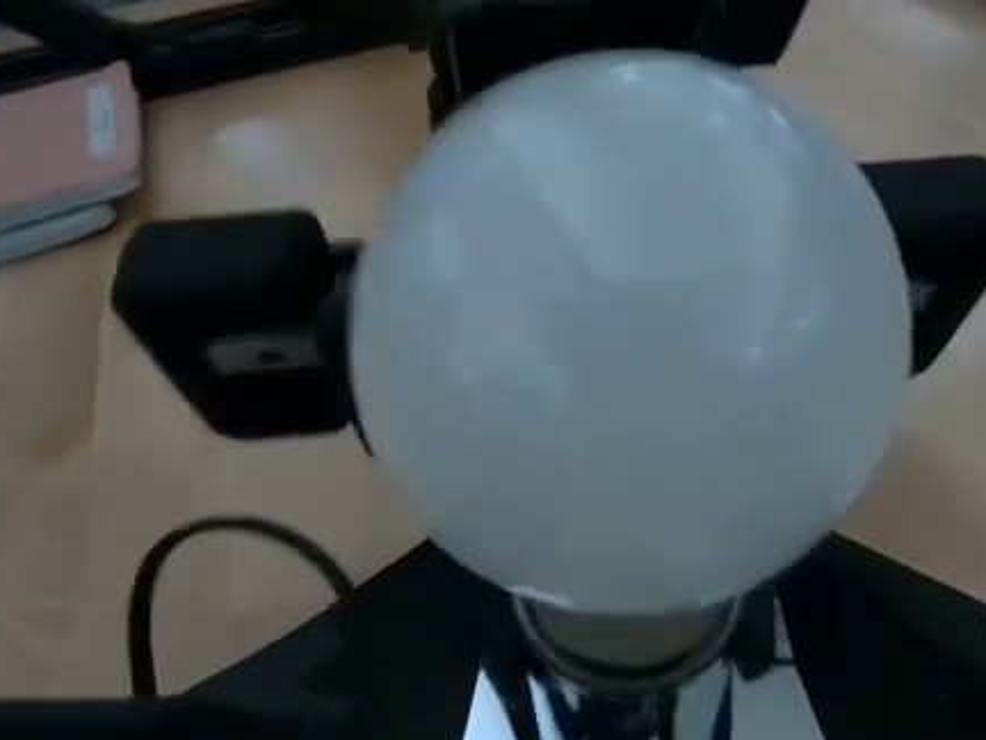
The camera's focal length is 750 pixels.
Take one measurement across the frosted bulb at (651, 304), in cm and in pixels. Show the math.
True size ≈ 5.4 cm
Endpoints: (484, 576), (777, 100)
Size in the image = √((777 - 484)² + (576 - 100)²) = 559 px
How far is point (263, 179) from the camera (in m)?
0.36
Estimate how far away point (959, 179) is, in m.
0.16
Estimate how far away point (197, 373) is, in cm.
16.3
